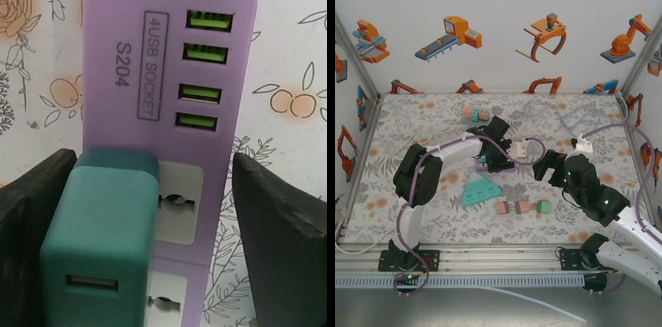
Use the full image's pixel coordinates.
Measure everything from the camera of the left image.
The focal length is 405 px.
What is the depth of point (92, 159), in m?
0.123
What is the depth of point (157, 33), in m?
0.115
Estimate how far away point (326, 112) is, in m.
0.147
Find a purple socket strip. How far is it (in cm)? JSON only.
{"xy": [164, 46], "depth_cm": 11.6}
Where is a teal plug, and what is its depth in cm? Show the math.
Location: (102, 263)
Endpoints: (41, 249), (148, 259)
Size in the image = sqrt((148 - 41)^2 + (259 - 249)^2) = 107 px
Physical size ≈ 2.5 cm
Distance = focal length * physical size / size in the image = 405 * 2.5 / 107 = 9.5 cm
